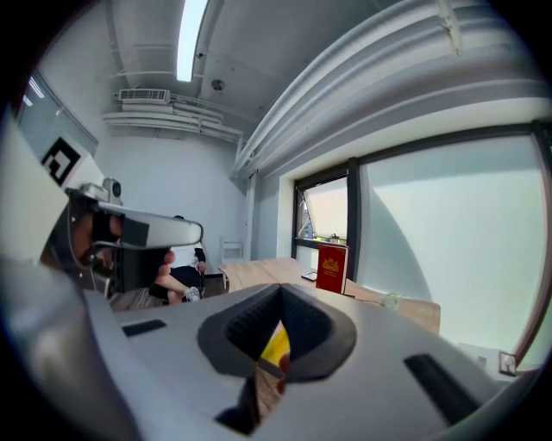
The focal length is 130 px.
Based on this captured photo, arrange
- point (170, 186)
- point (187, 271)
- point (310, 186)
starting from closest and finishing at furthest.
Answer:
point (187, 271) < point (310, 186) < point (170, 186)

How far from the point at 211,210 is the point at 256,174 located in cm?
106.3

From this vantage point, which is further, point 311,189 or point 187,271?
point 311,189

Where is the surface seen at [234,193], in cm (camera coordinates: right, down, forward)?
(-89.8, -51.5, 247.1)

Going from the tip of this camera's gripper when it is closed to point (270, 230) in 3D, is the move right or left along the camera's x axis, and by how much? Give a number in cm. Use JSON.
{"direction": "left", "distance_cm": 12.7}

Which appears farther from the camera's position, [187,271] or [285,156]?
[285,156]

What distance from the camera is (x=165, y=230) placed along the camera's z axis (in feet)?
0.287

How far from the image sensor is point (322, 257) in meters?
0.707

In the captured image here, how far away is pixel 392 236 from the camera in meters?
0.847

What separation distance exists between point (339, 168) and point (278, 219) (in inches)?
38.17

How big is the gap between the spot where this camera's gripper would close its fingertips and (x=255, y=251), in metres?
2.342

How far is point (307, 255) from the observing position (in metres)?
1.668

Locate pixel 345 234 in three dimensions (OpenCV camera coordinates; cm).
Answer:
(76.1, 17.9, 140.6)

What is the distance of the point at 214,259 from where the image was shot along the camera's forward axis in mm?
2251

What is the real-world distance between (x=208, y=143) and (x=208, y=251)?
2126mm

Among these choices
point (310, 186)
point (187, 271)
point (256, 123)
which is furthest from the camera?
point (256, 123)

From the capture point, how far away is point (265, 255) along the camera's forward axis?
1998 millimetres

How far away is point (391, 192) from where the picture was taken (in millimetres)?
860

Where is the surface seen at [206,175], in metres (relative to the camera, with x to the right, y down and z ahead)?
(-1.378, -0.834, 2.203)

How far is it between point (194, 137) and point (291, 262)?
9.302 feet

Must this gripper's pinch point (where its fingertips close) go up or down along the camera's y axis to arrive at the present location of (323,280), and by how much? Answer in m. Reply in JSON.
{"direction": "down", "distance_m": 0.294}

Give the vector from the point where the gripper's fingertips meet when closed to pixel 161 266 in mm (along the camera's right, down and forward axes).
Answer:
(-121, -1, 2)

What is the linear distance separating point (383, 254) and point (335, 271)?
2.059 ft

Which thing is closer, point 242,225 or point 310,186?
point 310,186

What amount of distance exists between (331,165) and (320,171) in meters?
0.182

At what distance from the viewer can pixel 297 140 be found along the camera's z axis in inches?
49.73

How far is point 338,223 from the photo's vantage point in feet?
4.841
